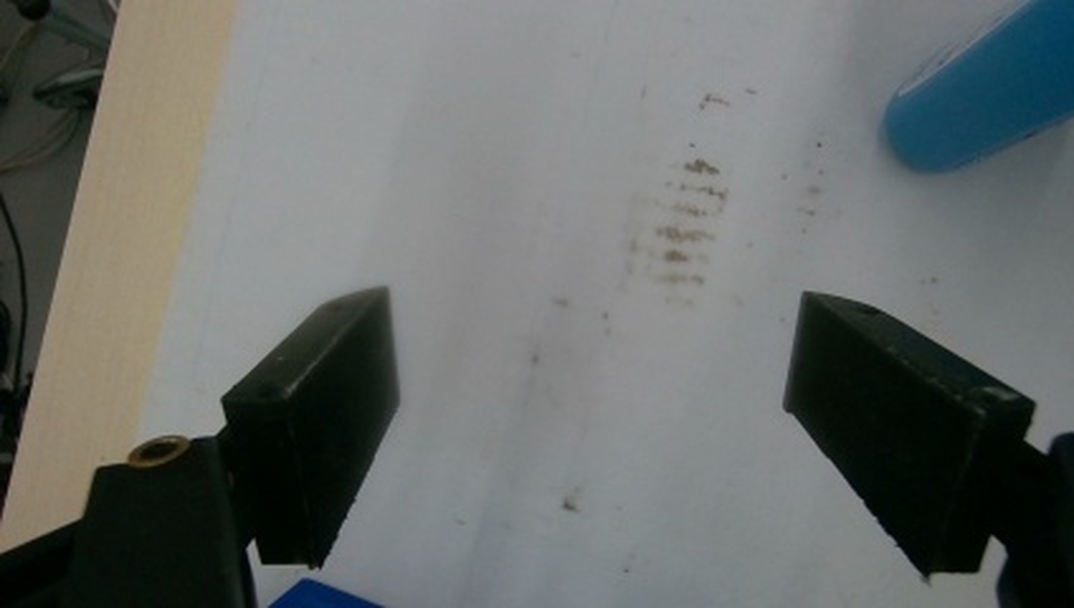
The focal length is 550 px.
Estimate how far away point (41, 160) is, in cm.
110.6
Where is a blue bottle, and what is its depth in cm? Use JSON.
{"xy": [989, 95], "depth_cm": 19.1}
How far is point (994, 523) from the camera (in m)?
0.068
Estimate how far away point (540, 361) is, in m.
0.278
